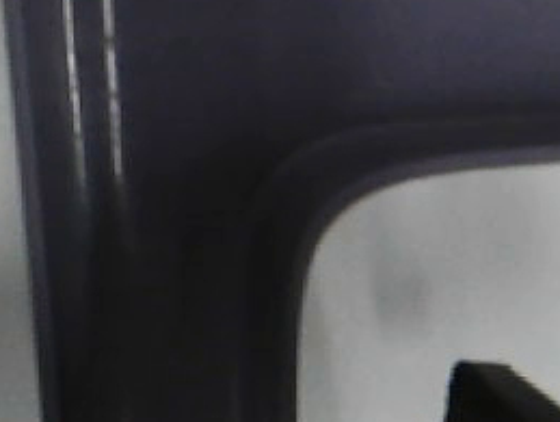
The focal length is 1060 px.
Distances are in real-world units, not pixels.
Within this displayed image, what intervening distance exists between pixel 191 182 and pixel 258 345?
0.024 m

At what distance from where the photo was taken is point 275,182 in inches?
5.65

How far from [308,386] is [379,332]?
0.013 metres

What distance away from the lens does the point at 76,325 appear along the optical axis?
0.464 ft

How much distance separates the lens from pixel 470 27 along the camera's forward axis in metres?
0.145

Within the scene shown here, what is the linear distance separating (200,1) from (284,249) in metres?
0.035

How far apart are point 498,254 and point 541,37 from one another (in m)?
0.030

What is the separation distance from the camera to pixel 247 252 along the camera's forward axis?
14.4 centimetres

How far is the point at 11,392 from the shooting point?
14.4 centimetres

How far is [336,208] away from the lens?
14.7cm

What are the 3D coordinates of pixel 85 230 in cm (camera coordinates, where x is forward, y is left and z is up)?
(14.0, 2.6, -0.3)

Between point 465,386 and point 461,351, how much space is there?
0.041 metres

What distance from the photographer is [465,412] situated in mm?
115

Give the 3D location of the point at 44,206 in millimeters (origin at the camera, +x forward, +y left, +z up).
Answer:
(139, 31, 1)

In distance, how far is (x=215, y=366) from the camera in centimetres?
14.6

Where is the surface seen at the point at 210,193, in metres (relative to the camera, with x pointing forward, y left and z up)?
(0.142, 0.009, 0.002)

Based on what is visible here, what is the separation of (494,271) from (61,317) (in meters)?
0.061

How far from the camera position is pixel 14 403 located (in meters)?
0.144
